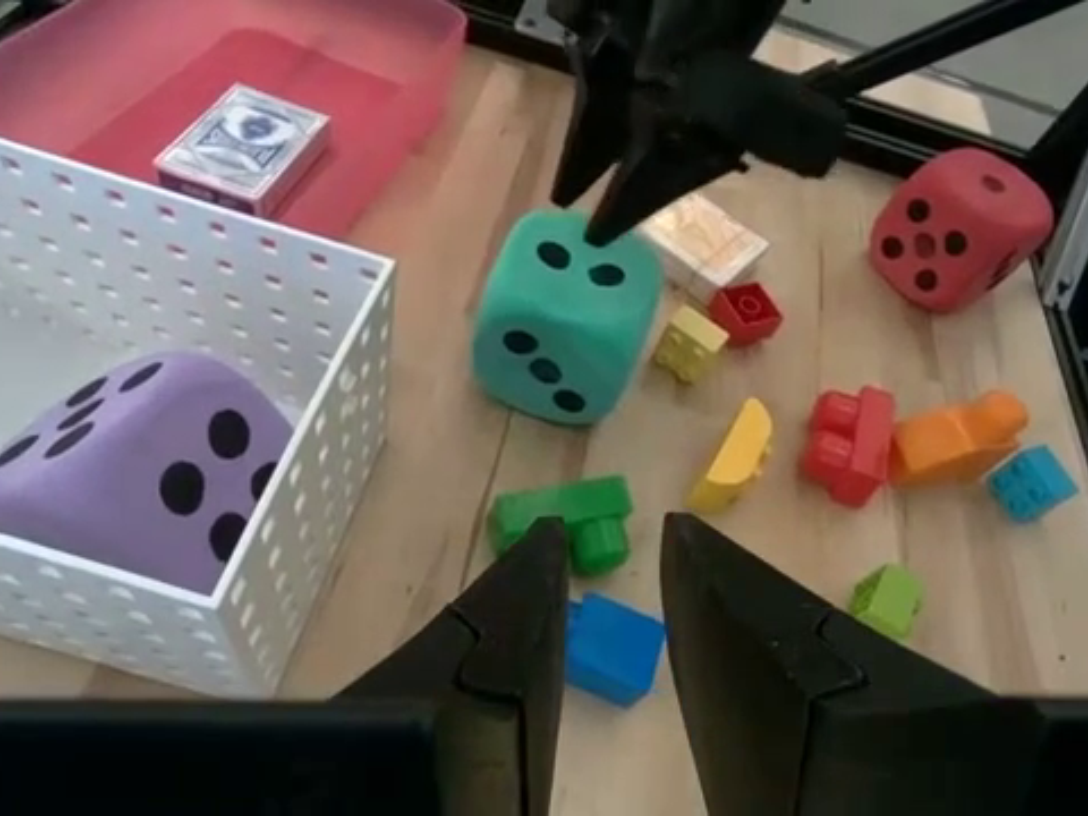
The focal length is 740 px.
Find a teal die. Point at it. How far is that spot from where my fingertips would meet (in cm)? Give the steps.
Where the fingertips would meet: pixel (620, 543), depth: about 11.0 cm
Teal die: pixel (570, 302), depth: about 34.2 cm
Forward = object depth - fingertip depth = 34.2 - 11.0 = 23.2 cm
Right of the fingertips: about -0.2 cm
Down from the fingertips: about -7.1 cm
Straight-line distance = sqrt(forward^2 + right^2 + down^2) = sqrt(23.2^2 + (-0.2)^2 + (-7.1)^2) = 24.3 cm
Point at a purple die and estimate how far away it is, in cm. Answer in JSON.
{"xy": [125, 483], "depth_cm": 22.3}
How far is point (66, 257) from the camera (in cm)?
31.0
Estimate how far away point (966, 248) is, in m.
0.477
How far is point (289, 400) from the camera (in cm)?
36.2
